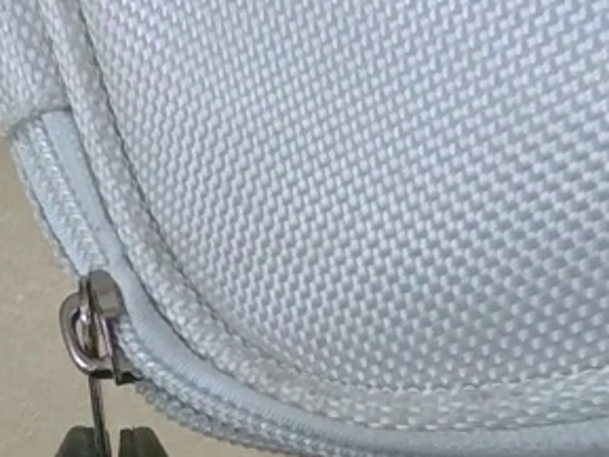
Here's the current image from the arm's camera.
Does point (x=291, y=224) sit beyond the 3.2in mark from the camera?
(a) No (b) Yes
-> b
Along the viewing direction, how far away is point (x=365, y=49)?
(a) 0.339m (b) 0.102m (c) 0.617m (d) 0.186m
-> b
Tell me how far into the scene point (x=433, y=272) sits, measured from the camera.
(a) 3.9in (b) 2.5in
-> a
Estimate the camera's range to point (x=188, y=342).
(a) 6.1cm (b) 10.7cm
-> b
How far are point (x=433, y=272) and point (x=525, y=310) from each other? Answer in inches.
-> 0.4in
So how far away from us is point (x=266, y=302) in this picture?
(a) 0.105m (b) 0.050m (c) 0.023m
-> a
